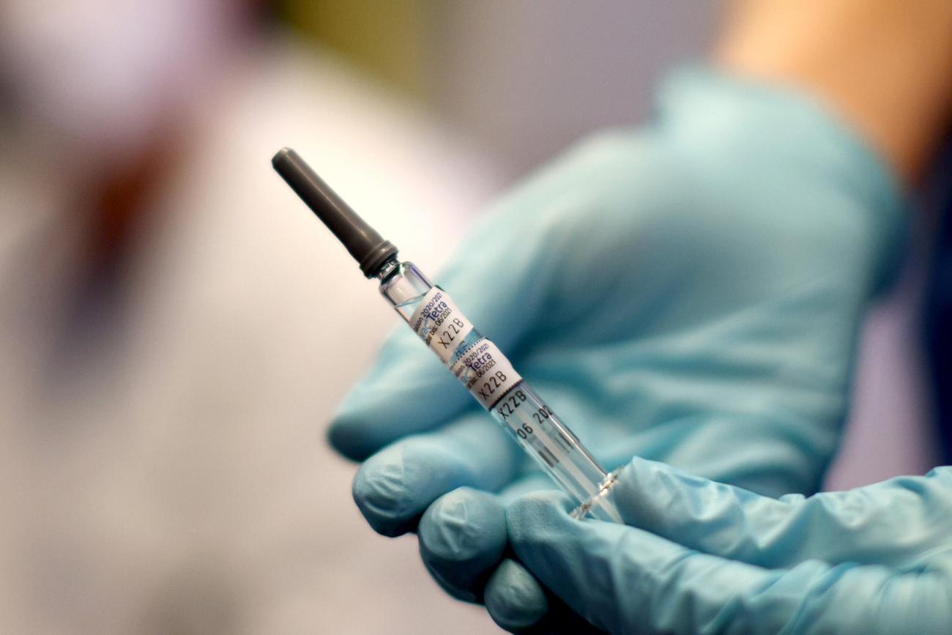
- Grasp planning: width of the vaccine syringe located at (460,345)?
- My estimate is 0.8 cm.
- Please estimate the real-world length of the plastic needle cap located at (334,212), taking its longest visible dimension.
- Around 2.6 cm long.
- How far back from the lens is the vaccine syringe located at (460,345)?
- It's roughly 17.2 cm from the lens.
